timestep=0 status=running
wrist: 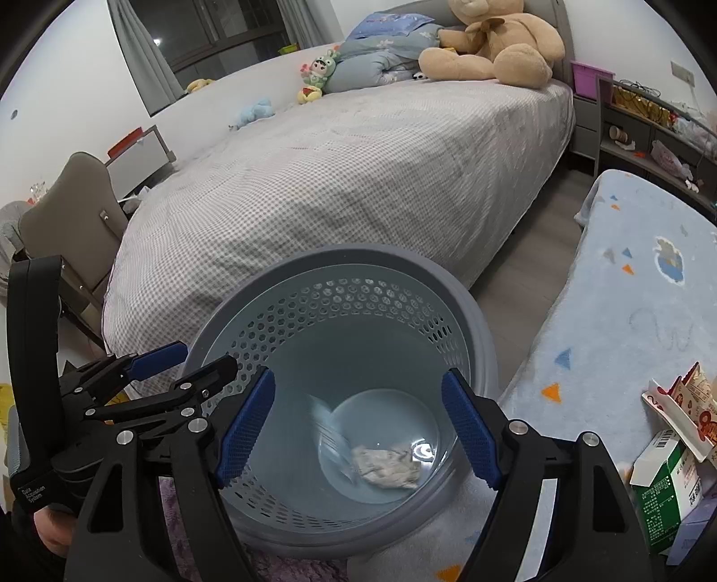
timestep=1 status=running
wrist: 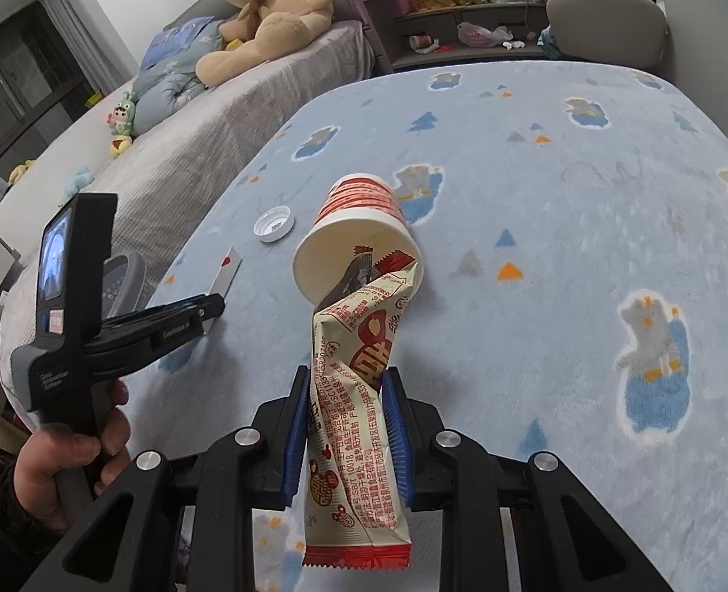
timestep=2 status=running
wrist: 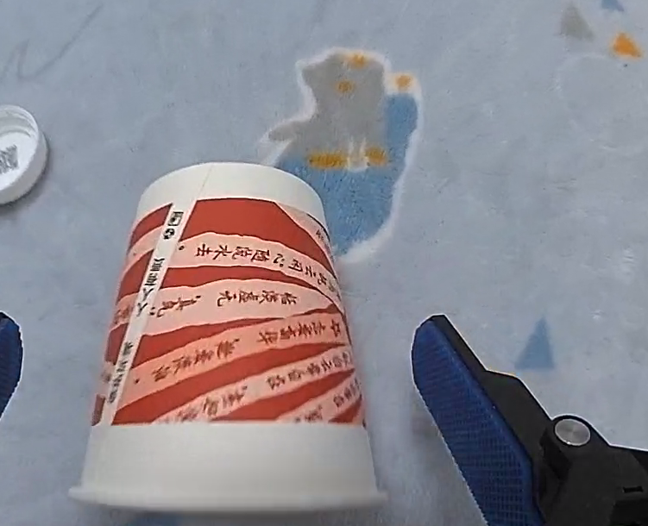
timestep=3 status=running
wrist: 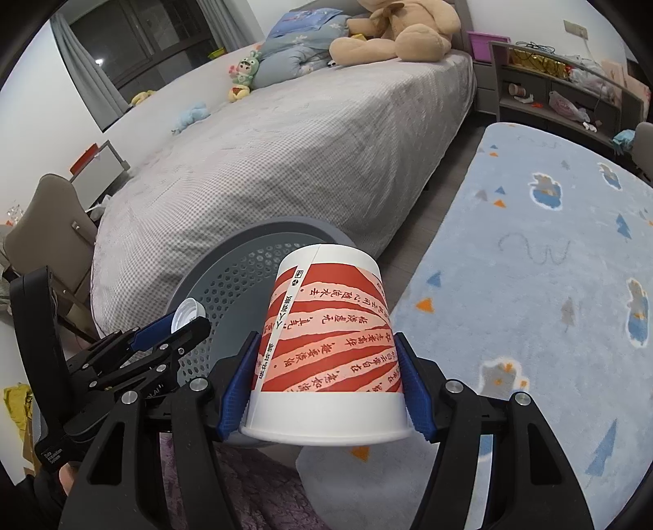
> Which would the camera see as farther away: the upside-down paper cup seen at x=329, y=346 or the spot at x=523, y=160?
the spot at x=523, y=160
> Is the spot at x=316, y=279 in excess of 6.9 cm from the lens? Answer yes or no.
yes
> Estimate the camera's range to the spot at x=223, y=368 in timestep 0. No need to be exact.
16 cm
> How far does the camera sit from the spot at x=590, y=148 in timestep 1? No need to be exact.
23 cm
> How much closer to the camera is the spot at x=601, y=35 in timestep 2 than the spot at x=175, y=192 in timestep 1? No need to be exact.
37 cm
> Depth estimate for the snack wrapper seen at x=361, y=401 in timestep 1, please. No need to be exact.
10 cm
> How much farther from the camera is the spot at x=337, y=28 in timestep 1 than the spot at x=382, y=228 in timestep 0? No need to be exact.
74 cm
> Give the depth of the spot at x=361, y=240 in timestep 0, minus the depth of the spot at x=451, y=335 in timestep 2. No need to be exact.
24 cm
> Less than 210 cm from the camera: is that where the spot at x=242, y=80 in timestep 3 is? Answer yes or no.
yes
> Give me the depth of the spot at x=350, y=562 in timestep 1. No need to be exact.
8 cm
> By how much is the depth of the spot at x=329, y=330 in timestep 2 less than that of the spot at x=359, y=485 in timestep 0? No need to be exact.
17 cm
